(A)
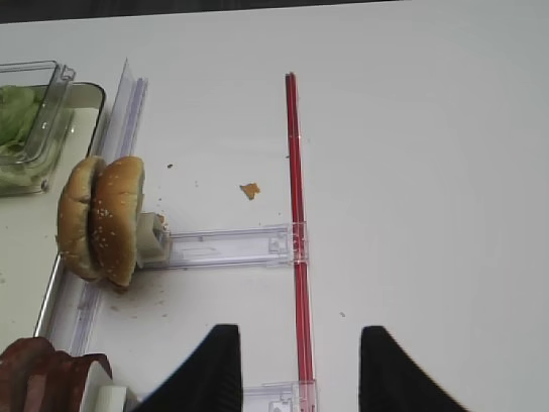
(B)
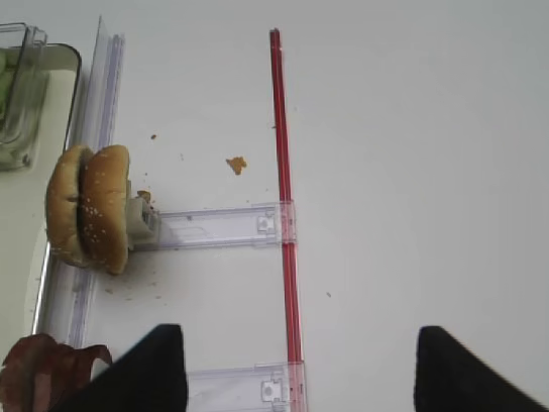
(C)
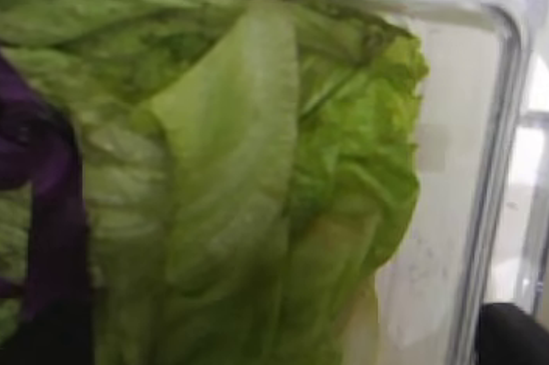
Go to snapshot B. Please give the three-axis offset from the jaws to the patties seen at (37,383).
The move is 156 mm left, 121 mm down and 143 mm forward.
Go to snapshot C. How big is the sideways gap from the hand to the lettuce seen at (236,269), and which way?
9 mm left, roughly.
